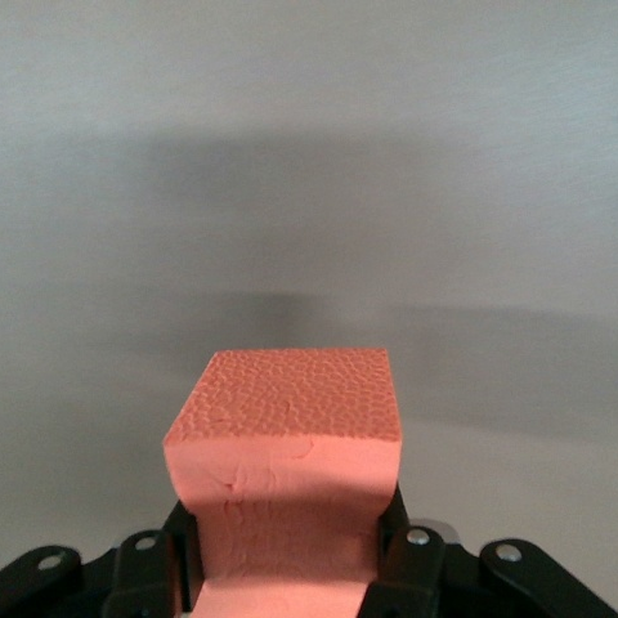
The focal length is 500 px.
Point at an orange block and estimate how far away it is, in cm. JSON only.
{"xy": [282, 444], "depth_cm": 12.5}
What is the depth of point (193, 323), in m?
0.297
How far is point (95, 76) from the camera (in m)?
0.259
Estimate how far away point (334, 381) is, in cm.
15.3
